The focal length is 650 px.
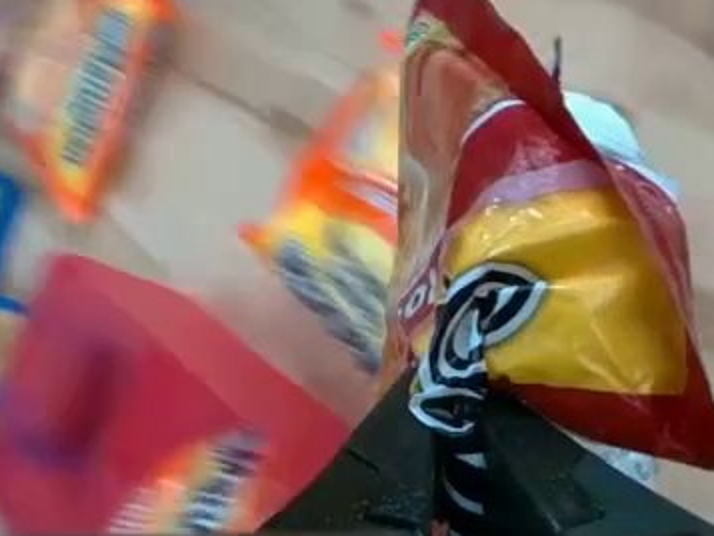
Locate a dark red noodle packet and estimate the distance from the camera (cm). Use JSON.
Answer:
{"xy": [549, 267], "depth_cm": 8.8}

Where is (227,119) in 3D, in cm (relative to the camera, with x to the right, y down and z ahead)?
(-7.0, -8.1, 36.0)

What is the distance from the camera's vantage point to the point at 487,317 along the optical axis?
3.48 inches

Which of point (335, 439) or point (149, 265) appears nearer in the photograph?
point (335, 439)

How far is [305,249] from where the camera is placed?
26.7 centimetres

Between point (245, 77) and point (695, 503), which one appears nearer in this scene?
point (695, 503)

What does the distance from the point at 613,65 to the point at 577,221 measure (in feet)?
0.56

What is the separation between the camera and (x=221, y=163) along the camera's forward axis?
1.167 ft

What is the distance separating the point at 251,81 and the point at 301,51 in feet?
0.12

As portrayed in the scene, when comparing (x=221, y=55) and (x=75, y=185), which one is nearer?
(x=221, y=55)

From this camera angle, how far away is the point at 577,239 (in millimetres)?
88

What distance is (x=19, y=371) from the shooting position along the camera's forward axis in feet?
1.07

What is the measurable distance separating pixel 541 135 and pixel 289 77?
0.855 ft

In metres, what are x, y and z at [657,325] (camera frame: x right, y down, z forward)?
(0.041, 0.008, 0.086)

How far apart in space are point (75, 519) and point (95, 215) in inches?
7.25

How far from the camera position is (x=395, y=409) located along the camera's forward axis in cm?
8.6

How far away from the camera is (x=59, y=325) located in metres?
0.31

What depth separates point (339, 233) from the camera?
0.25 meters
